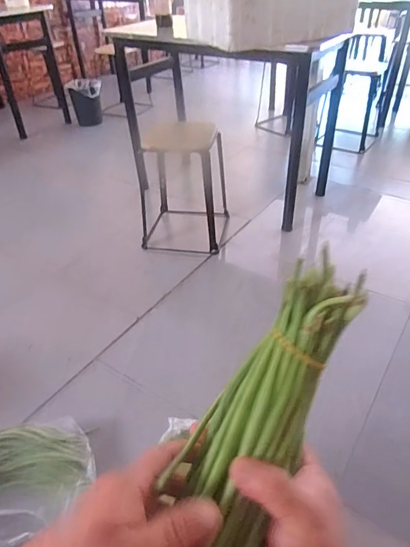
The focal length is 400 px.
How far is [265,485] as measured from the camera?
25.2cm

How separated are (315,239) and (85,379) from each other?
4.631ft

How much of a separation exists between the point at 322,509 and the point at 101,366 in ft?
3.521

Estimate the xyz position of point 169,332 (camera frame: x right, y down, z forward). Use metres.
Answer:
(-0.120, 0.205, 1.366)

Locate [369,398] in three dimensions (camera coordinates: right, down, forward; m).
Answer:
(0.467, 0.356, 1.104)

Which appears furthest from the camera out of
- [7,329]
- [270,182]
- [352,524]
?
[270,182]

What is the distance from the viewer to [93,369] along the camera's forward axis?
124.1cm

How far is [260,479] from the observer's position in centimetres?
25.4

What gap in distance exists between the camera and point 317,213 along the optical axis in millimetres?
2109

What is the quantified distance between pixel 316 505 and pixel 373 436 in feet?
2.999

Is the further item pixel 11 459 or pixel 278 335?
pixel 11 459

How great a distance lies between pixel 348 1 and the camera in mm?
1344

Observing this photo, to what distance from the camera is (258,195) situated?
2.145 metres

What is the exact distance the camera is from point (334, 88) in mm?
1723

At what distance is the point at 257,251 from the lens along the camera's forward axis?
1.817 metres

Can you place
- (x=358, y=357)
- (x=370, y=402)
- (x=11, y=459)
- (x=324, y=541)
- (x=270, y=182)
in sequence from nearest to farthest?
(x=324, y=541), (x=11, y=459), (x=370, y=402), (x=358, y=357), (x=270, y=182)

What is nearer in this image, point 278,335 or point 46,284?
point 278,335

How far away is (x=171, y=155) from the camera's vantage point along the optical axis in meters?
2.358

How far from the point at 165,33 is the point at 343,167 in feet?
4.136

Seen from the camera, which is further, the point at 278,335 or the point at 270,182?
the point at 270,182

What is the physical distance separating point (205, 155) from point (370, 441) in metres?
1.125

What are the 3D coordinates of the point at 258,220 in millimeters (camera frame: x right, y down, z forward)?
(266, -258, 1962)

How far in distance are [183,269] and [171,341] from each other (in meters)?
0.320
